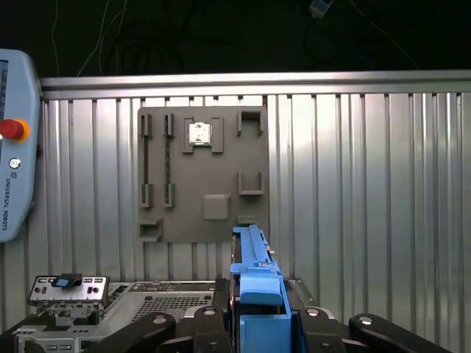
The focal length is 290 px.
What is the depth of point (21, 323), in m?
0.332
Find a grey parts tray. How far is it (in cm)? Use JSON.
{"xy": [203, 163], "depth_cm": 46.5}
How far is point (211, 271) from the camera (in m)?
0.475
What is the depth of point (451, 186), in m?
0.477
